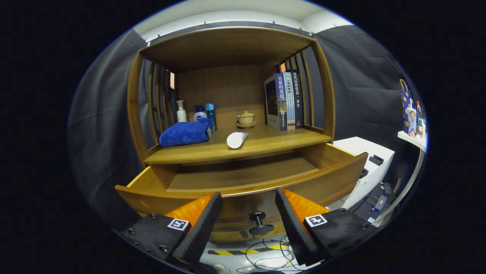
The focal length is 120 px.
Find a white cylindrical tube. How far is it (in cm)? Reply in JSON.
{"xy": [236, 139], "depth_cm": 29.5}
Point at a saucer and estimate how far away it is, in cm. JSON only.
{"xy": [246, 126], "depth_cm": 55.0}
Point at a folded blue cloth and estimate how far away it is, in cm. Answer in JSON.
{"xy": [185, 133], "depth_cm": 36.2}
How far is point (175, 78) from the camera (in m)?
0.475
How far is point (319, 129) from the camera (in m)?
0.380
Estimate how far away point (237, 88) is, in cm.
60.5
